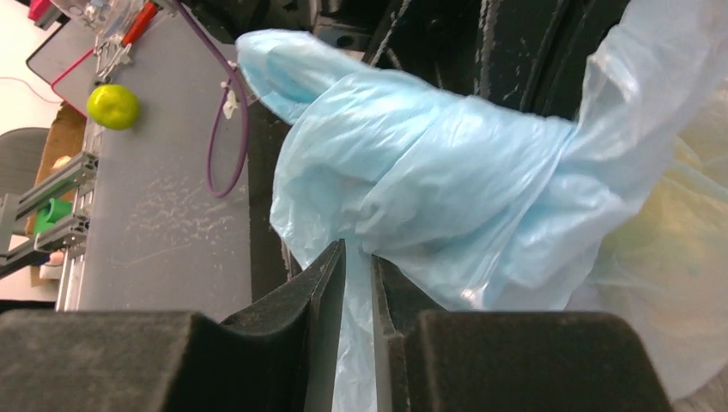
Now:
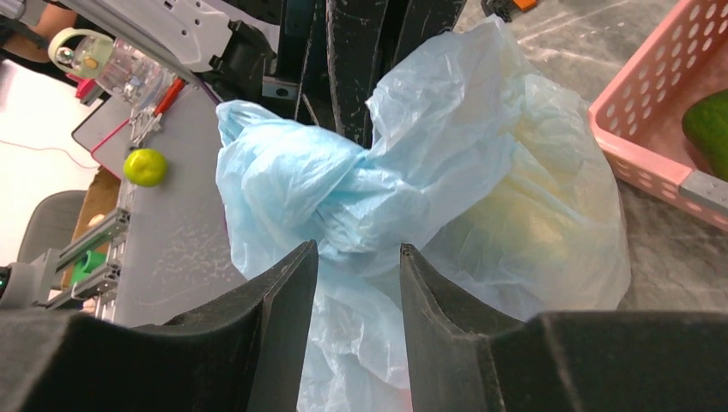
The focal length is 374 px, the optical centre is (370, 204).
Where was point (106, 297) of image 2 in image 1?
[74, 251]
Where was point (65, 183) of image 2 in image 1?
[24, 118]
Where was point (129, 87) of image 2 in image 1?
[90, 8]
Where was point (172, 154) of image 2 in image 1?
[144, 92]
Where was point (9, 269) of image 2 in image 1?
out of view
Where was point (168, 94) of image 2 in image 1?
[139, 21]
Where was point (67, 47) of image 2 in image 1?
out of view
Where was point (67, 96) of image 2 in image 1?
[20, 17]
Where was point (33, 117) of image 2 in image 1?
out of view
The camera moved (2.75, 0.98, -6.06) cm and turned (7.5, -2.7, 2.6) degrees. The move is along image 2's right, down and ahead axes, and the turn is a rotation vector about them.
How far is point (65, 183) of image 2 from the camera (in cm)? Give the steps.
Match in image 1: (24, 118)
Lens distortion: small
With the camera's turn undone = (24, 118) rotated by (-7.5, 2.7, -2.6) degrees = (59, 185)
Disparity in x = 59 - 65 = -6 px, too small to triangulate
Depth ≈ 226.6 cm
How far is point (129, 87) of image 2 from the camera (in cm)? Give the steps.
Match in image 1: (90, 8)
Lens distortion: small
With the camera's turn undone = (90, 8) rotated by (-7.5, 2.7, -2.6) degrees = (124, 83)
Disparity in x = 124 - 129 = -5 px, too small to triangulate
Depth ≈ 82.8 cm
